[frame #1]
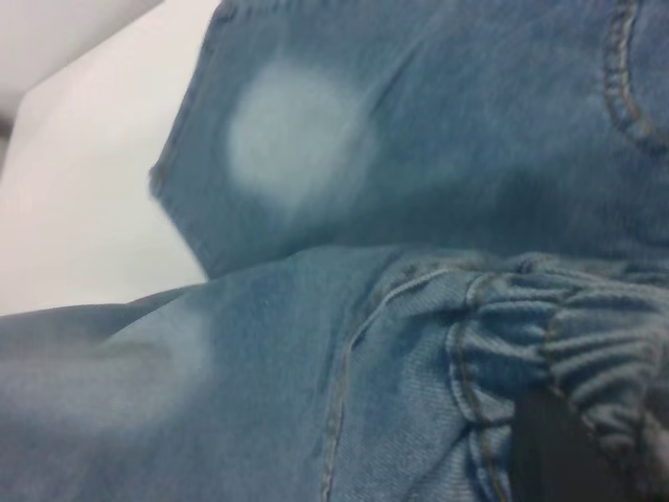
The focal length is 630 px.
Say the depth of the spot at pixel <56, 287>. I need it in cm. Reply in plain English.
It's roughly 69.1 centimetres from the lens.

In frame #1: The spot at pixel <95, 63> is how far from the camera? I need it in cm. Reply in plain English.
75.8 centimetres or so.

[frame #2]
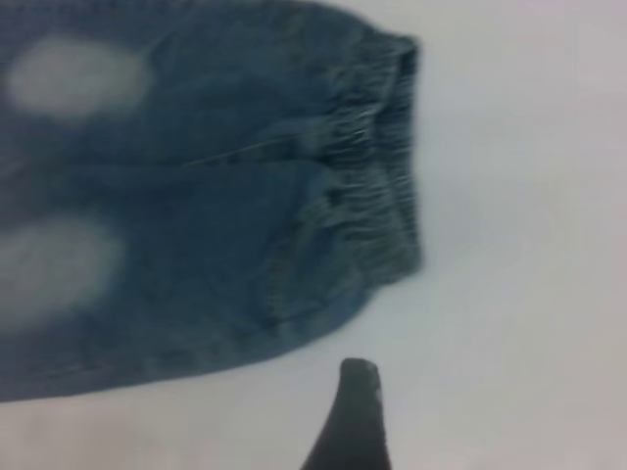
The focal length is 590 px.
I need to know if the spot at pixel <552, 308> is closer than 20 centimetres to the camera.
No.

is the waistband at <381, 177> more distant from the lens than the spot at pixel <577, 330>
Yes.

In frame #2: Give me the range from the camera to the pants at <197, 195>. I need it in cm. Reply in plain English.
Looks like 53.6 centimetres.

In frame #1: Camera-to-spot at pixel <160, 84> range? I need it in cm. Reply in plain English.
The depth is 62.4 centimetres.

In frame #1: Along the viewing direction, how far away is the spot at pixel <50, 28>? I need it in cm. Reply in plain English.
I'd say 79.2 centimetres.

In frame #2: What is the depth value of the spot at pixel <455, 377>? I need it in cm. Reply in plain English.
It's roughly 44.6 centimetres from the lens.

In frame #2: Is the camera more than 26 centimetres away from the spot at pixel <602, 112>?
Yes.

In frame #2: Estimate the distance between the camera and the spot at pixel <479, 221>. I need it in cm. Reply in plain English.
Maybe 48.6 centimetres.

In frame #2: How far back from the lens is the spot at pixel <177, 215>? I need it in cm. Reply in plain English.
53.5 centimetres.

